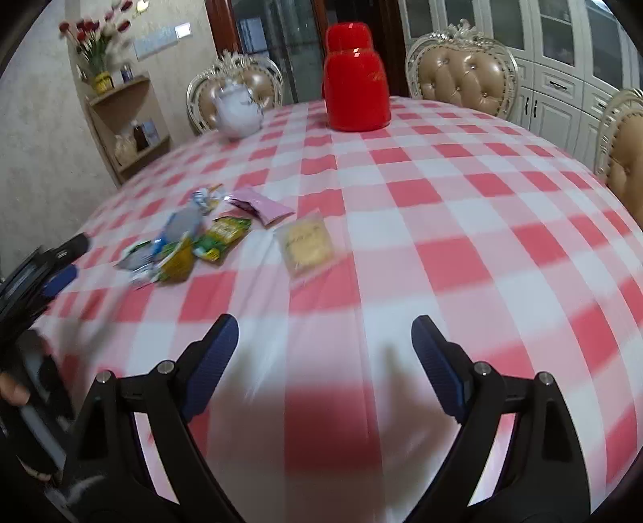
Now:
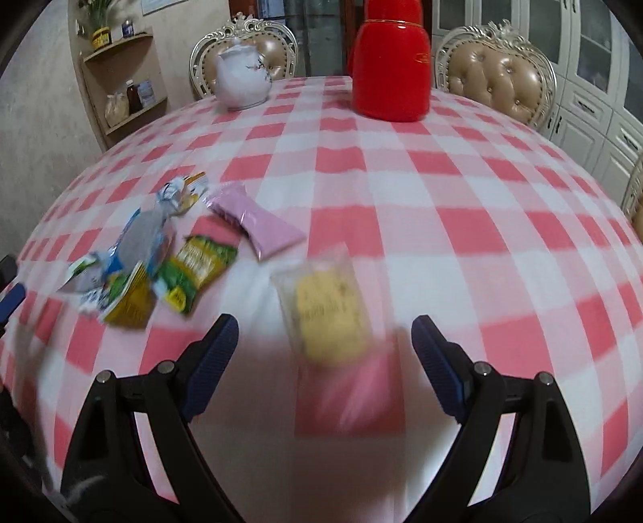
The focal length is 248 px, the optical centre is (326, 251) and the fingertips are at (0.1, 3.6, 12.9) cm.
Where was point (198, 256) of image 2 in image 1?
[225, 227]
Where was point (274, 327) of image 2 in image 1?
[276, 261]
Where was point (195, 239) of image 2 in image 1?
[222, 219]
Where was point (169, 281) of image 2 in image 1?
[206, 246]
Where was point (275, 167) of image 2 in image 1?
[272, 176]
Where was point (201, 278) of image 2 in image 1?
[229, 238]
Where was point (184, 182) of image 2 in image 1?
[207, 191]
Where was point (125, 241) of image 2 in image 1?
[171, 228]
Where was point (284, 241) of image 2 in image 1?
[281, 213]
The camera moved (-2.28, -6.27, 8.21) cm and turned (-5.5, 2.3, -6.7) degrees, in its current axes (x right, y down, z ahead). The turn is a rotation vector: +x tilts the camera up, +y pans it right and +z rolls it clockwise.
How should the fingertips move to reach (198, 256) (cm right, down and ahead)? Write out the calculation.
In image 1: (225, 227)
Lens distortion: small
With the camera's turn undone = (225, 227) rotated by (5.5, -2.3, 6.7) degrees = (216, 189)
Parallax in y = 189 − 256 = -67 px
Pixels from centre = 189 − 251 = -62 px
Depth = (focal length × move down − pixels from centre × move ahead) ÷ parallax = (248 × (-6.27) − (-62) × 8.21) ÷ (-67) = (-1554.96 − (-509.02)) ÷ (-67) = -1045.94 ÷ (-67) = 15.6 cm
Right of the camera ≈ -8.9 cm
Down from the camera ≈ 0.4 cm
Offset = (right, down, depth) − fingertips = (-8.9, 0.4, 15.6) − (0.1, 3.6, 12.9) = (-9.0, -3.2, 2.7) cm
Between the fingers? no
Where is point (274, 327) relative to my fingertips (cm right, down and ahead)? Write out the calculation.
In image 1: (276, 261)
Lens distortion: small
With the camera's turn undone = (276, 261) rotated by (5.5, -2.3, 6.7) degrees = (266, 231)
Parallax in y = 231 − 327 = -96 px
Pixels from centre = 231 − 251 = -20 px
Depth = (focal length × move down − pixels from centre × move ahead) ÷ parallax = (248 × (-6.27) − (-20) × 8.21) ÷ (-96) = (-1554.96 − (-164.2)) ÷ (-96) = -1390.76 ÷ (-96) = 14.5 cm
Right of the camera ≈ -3.2 cm
Down from the camera ≈ 4.7 cm
Offset = (right, down, depth) − fingertips = (-3.2, 4.7, 14.5) − (0.1, 3.6, 12.9) = (-3.3, 1.1, 1.6) cm
Between the fingers? maybe
